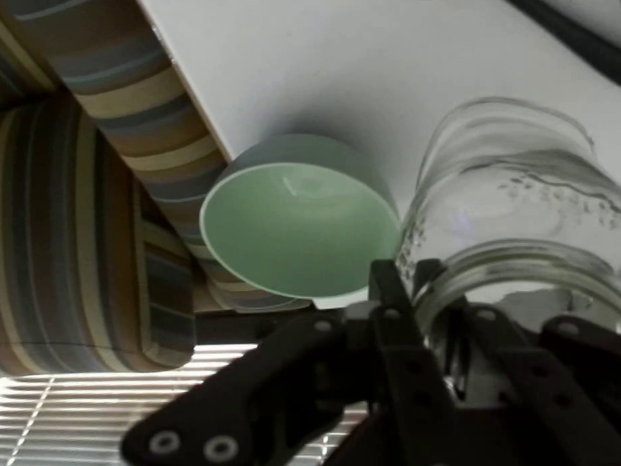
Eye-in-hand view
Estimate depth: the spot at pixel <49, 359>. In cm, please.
63.0

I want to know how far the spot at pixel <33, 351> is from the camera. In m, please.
0.630

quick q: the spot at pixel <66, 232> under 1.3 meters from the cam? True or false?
true

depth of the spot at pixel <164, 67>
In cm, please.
42.0

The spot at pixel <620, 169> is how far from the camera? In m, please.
0.383

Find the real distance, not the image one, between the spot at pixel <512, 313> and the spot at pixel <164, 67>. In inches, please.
14.4

